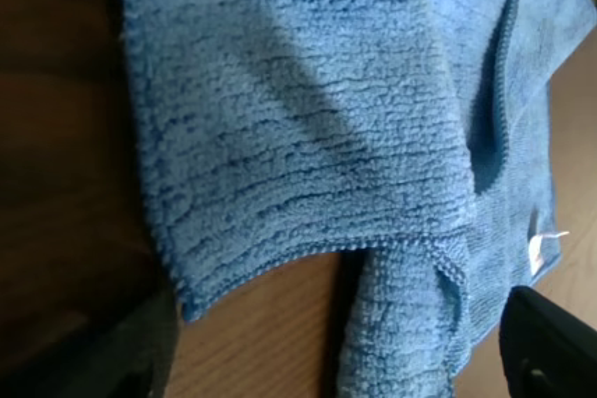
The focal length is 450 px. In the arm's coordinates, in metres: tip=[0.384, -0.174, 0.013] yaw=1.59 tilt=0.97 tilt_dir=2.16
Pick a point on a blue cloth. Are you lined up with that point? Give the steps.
Blue cloth: pixel (349, 42)
Where the gripper would land if lowered straight down: (233, 280)
Offset right in the picture ≈ 0.021 m
Offset up in the picture ≈ 0.062 m
Picture right, in the arm's axes = (cos(yaw), sin(yaw)) = (cos(1.59), sin(1.59)) = (-0.019, 1.000)
Picture up, in the arm's axes = (-sin(yaw), cos(yaw)) = (-1.000, -0.019)
Move = offset right · picture right + offset up · picture up = 0.021 · (-0.019, 1.000) + 0.062 · (-1.000, -0.019) = (-0.062, 0.020) m
New position = tip + move = (0.384, -0.174) + (-0.062, 0.020) = (0.322, -0.154) m
Length of the move = √((-0.062)² + 0.020²) = 0.065 m
Lined up (within 0.02 m)? 0.065 ≥ 0.02, so no
